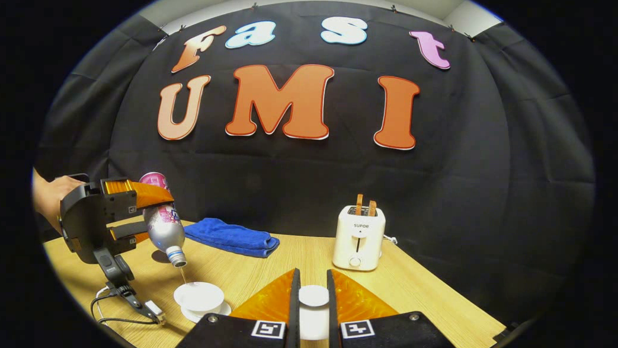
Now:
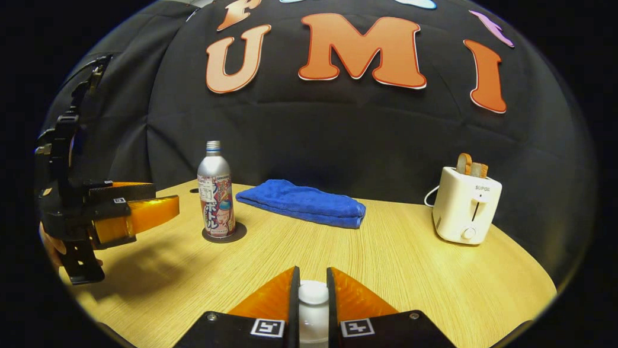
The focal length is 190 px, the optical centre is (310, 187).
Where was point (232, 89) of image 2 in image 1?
[176, 137]
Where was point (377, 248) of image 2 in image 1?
[274, 273]
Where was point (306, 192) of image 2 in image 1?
[232, 229]
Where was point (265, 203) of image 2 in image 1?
[198, 237]
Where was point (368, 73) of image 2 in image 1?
[279, 128]
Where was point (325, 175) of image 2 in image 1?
[248, 214]
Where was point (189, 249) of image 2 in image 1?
[145, 269]
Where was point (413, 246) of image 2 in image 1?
[306, 272]
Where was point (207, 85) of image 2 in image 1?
[157, 130]
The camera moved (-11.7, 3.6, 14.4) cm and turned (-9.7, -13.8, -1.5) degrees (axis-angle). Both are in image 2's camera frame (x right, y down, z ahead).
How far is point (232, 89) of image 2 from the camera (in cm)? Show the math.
Match in image 1: (176, 137)
Lens distortion: too large to triangulate
Estimated depth ≈ 56.3 cm
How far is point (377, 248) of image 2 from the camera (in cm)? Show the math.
Match in image 1: (274, 273)
Lens distortion: too large to triangulate
Estimated depth ≈ 33.9 cm
